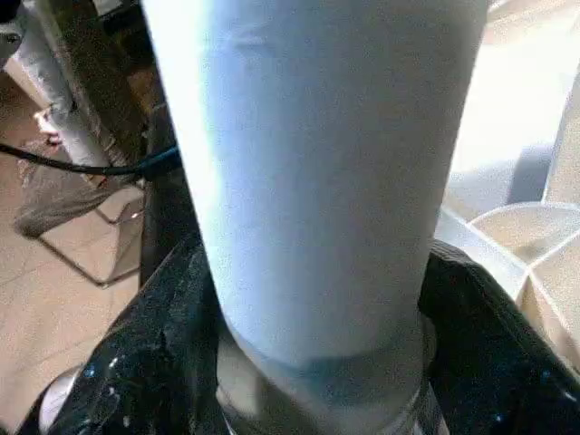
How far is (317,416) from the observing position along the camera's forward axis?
72 millimetres

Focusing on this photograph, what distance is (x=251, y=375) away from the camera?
2.81 inches

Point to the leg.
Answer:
(318, 180)

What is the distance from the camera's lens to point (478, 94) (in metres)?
0.293

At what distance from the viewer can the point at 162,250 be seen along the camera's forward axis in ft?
0.972

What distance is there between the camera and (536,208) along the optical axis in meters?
0.191

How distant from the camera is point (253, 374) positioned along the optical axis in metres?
0.071
